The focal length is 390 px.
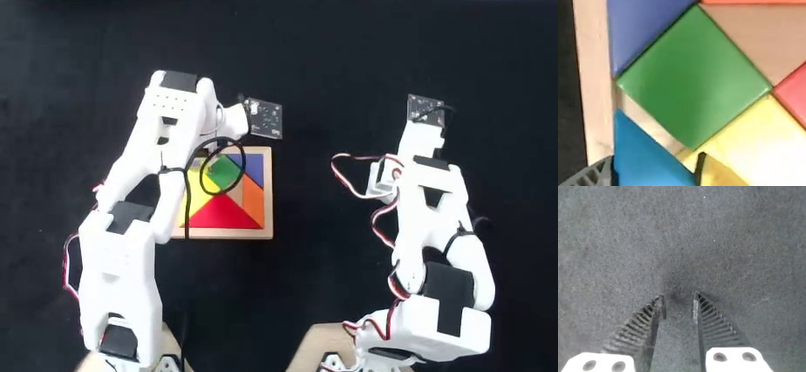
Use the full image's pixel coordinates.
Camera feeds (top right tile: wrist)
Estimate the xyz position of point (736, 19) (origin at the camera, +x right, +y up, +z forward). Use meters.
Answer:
(0.016, 0.022, 0.120)

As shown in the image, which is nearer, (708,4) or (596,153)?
(708,4)

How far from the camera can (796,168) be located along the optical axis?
13.7cm

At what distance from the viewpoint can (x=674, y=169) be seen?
0.11 meters

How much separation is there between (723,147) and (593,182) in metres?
0.05

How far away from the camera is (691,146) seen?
0.14 meters

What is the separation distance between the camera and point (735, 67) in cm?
12.4

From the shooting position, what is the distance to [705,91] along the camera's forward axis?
0.13 meters

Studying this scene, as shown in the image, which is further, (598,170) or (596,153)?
(596,153)

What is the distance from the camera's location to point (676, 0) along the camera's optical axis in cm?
11.7

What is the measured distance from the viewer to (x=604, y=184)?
0.360 ft

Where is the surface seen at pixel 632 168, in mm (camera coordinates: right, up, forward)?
(-14, -22, 112)

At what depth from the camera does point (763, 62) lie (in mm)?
125

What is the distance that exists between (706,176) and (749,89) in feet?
0.10

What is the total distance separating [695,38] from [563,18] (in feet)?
0.14

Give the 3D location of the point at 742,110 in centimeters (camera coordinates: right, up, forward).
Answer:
(1.9, -0.6, 12.9)

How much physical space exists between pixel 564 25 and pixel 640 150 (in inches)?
1.88

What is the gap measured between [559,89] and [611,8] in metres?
0.04

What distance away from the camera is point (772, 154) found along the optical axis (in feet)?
0.44
